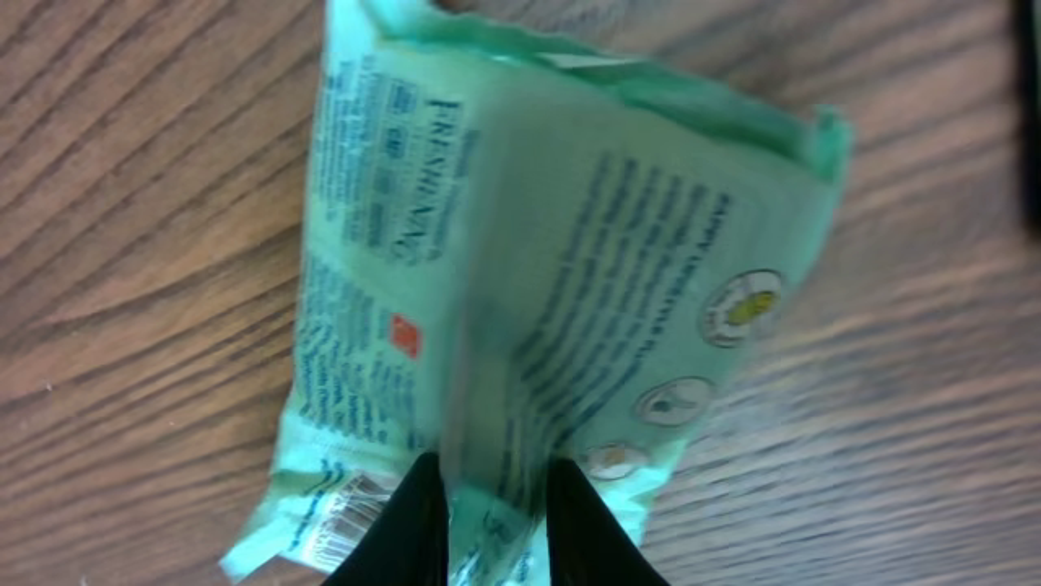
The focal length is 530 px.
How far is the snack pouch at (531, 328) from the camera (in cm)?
10.9
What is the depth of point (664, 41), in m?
0.088
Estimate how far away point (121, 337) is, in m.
0.123
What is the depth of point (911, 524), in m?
0.108
